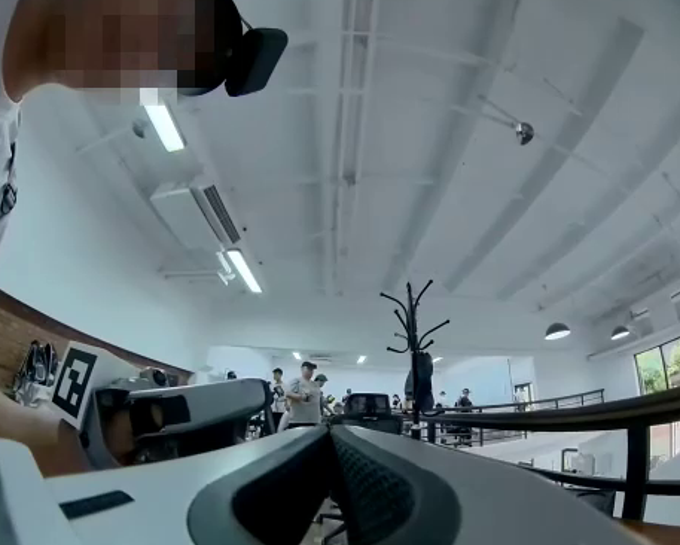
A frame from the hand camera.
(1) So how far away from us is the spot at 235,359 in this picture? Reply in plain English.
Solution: The z-distance from the camera to the spot at 235,359 is 498 cm.
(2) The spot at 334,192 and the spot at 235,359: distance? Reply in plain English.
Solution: Straight-line distance, the spot at 334,192 to the spot at 235,359: 453 cm.
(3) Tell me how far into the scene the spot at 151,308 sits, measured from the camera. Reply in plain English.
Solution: In this image, the depth of the spot at 151,308 is roughly 322 cm.
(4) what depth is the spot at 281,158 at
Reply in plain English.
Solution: From the lens, the spot at 281,158 is about 271 cm away.
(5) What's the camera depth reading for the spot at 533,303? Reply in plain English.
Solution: The camera sees the spot at 533,303 at a depth of 530 cm.
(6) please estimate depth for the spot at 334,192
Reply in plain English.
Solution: From the viewpoint of this photo, the spot at 334,192 is 303 cm away.
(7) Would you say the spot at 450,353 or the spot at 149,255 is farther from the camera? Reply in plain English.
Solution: Between the spot at 450,353 and the spot at 149,255, the more distant from the lens is the spot at 450,353.
